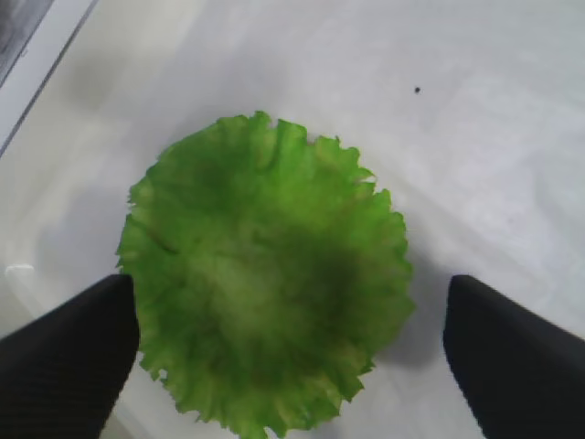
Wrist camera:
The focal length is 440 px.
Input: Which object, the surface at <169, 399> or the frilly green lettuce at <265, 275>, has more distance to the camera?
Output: The surface at <169, 399>.
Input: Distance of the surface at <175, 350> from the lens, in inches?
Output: 6.4 inches.
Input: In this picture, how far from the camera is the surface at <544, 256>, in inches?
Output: 6.1 inches.
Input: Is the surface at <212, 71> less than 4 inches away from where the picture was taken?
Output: No.
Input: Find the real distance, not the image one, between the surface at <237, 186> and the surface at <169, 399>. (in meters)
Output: 0.103 meters.
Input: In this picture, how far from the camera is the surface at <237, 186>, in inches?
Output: 6.6 inches.
